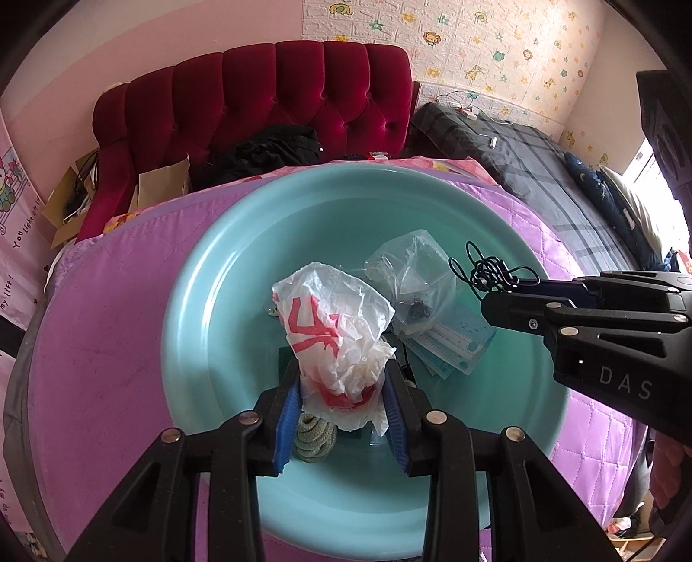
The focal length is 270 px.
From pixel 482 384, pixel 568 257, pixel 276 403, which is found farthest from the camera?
pixel 568 257

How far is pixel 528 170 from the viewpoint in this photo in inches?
33.97

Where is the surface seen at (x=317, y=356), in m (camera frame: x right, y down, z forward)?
(-0.009, 0.021, 0.098)

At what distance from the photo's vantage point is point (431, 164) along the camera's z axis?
41.7cm

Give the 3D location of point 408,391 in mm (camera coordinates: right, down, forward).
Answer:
(25, 34, 92)

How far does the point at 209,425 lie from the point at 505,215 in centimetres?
42.5

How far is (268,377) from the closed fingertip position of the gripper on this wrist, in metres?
0.10

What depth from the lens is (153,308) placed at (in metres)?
0.22

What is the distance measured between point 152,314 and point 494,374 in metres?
0.33

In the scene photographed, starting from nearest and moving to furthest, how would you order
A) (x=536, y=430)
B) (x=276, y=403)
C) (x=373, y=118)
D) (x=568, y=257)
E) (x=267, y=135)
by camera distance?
1. (x=276, y=403)
2. (x=536, y=430)
3. (x=568, y=257)
4. (x=267, y=135)
5. (x=373, y=118)

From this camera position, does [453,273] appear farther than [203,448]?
Yes

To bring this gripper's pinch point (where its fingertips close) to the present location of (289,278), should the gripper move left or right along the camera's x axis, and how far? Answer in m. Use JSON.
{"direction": "left", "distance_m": 0.021}

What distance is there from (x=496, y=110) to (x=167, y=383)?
1782 millimetres

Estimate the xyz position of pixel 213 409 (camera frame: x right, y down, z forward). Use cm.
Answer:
(-7.0, 6.0, 12.5)

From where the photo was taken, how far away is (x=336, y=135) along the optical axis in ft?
2.88

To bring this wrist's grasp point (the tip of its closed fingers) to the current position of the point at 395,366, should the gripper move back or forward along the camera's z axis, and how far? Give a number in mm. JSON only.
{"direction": "back", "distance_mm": 22}

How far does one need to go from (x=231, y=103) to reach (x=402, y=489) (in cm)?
104.3

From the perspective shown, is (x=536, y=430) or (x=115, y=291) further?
(x=115, y=291)

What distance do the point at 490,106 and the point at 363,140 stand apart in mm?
890

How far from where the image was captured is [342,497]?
0.13 metres

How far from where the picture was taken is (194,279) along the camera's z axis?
0.14 m

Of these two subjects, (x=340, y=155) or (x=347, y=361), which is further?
(x=340, y=155)

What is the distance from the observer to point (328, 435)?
0.16 metres

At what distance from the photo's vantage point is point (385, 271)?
0.591ft

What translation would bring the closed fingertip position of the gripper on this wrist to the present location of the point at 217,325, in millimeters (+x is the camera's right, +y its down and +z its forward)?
(-81, -18, 30)

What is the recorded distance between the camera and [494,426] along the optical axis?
15.7 centimetres

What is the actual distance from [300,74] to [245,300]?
92.7 centimetres
